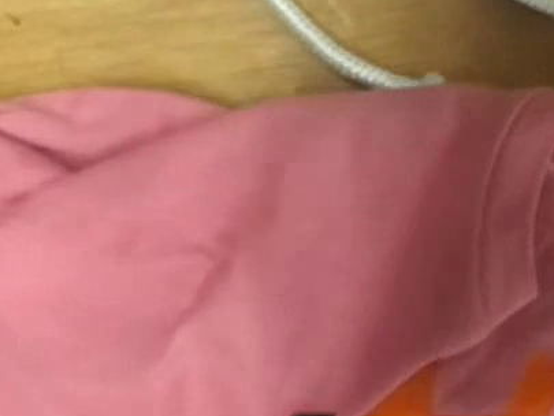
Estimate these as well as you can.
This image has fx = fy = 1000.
Please tell me the depth of pixel 305,359 as seen from the camera. Give it in centimeters.
Approximately 25.1 cm.
Please tell me the depth of pixel 531,322 as seen from the camera. Give it in centimeters.
Approximately 24.5 cm.
Please tell me the depth of pixel 463,123 as seen from the camera. Give it in centimeters.
Approximately 23.9 cm.
Please tell me the depth of pixel 45,182 as seen from the camera. Give it in centimeters.
Approximately 27.5 cm.
Please tell me the depth of pixel 508,160 as seen from the camera. Give it in centimeters.
Approximately 23.2 cm.
Please tell me the depth of pixel 249,114 as seen from the camera. Give it in centimeters.
Approximately 26.3 cm.
20 cm: is pixel 437,299 farther than that from the camera? (Y/N)
Y
Judging from the image, how far is pixel 45,182 from pixel 508,160? Give it in centimeters.
About 12.1 cm.
